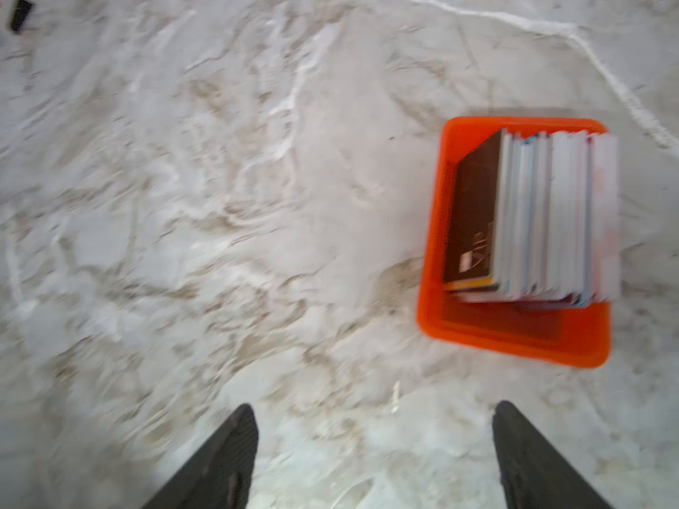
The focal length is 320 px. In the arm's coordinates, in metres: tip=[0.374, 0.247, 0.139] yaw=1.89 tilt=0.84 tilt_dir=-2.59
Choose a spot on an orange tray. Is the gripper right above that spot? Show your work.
Orange tray: at (585, 335)
Where the gripper would land: (419, 386)
Gap right in the picture ~ 0.091 m
Gap up in the picture ~ 0.026 m
Picture right, in the arm's axes = (cos(yaw), sin(yaw)) = (cos(1.89), sin(1.89)) = (-0.314, 0.949)
Picture up, in the arm's axes = (-sin(yaw), cos(yaw)) = (-0.949, -0.314)
Move = gap right * picture right + gap up * picture up = 0.091 * (-0.314, 0.949) + 0.026 * (-0.949, -0.314) = (-0.053, 0.078) m
New position = tip + move = (0.374, 0.247) + (-0.053, 0.078) = (0.321, 0.325) m
Length of the move = sqrt((-0.053)**2 + 0.078**2) = 0.094 m
Lined up (within 0.02 m)? 0.094 >= 0.02, so no
